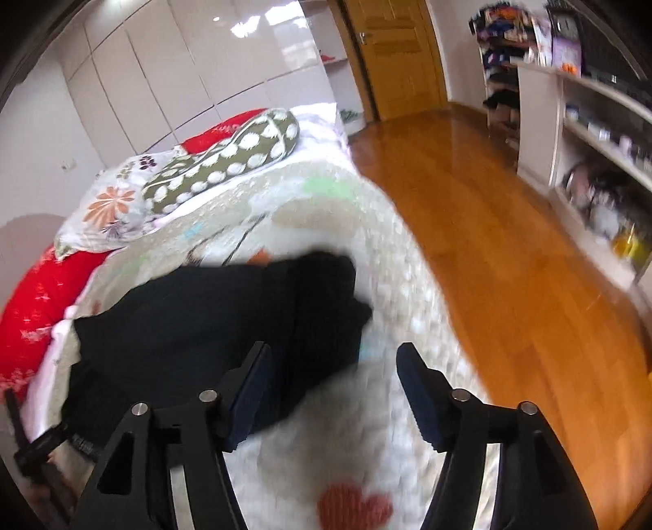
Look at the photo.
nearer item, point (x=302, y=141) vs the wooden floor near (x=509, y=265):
point (x=302, y=141)
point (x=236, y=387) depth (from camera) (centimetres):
8
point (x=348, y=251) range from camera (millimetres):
246
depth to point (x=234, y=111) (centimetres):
148
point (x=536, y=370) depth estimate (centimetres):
49
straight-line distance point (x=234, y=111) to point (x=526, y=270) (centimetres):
205
